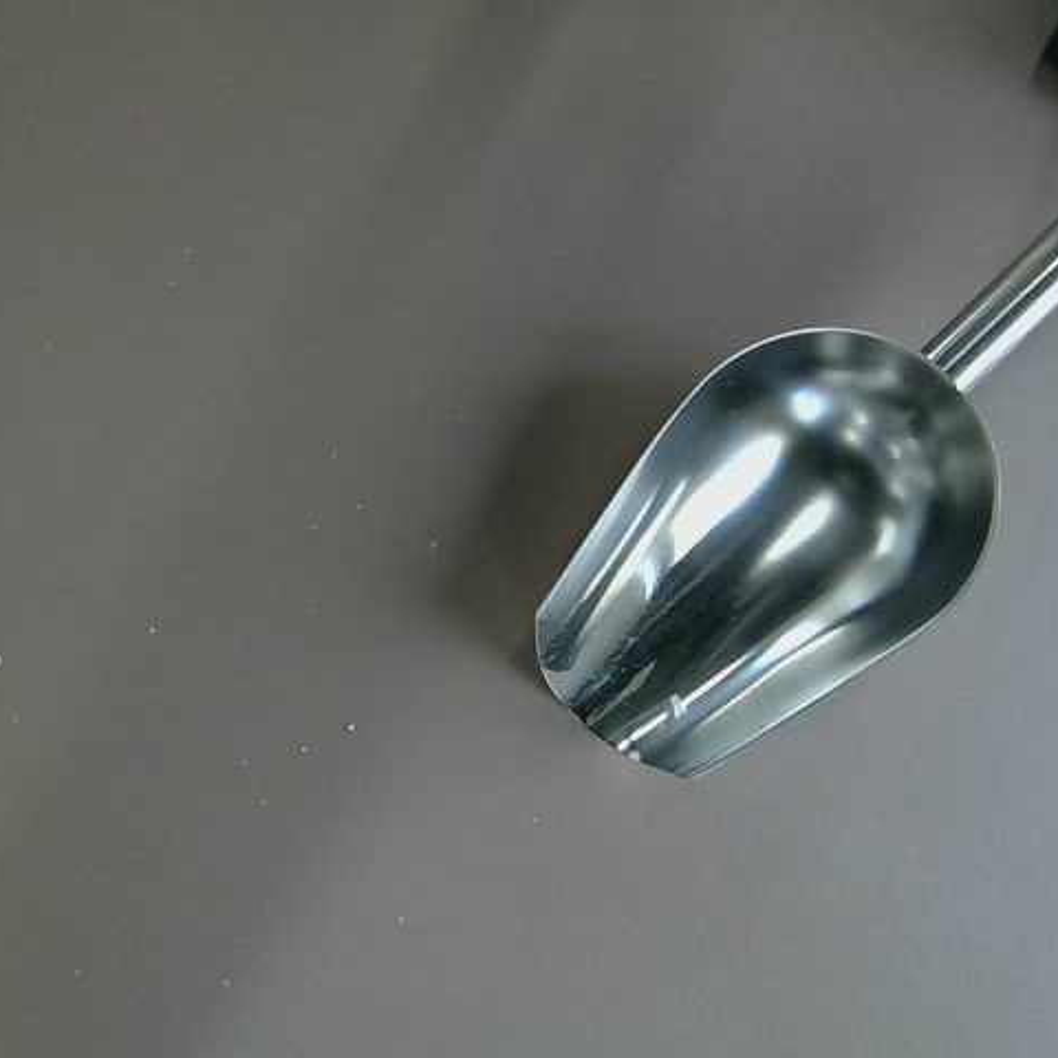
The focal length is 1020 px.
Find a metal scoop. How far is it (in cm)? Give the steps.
Location: (807, 512)
Edge pixels: (780, 335), (986, 540)
Size in pixels = √((986 − 780)² + (540 − 335)²) = 291 px
True size ≈ 8.3 cm
Depth = focal length × true size / size in pixels = 1020 × 8.3 / 291 = 29.1 cm
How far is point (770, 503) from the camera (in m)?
0.317
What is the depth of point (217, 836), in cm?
31.8
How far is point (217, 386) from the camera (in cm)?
32.9
